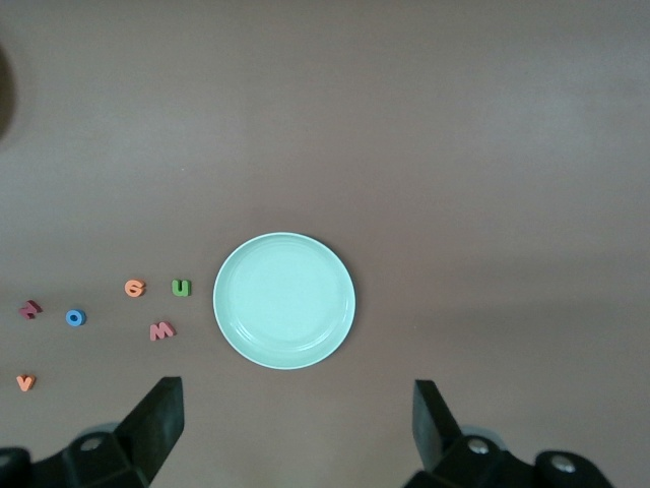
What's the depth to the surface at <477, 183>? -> 0.535 m
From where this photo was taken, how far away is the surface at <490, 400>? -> 0.580 m
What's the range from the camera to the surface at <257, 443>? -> 0.612 m
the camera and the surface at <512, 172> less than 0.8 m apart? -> yes
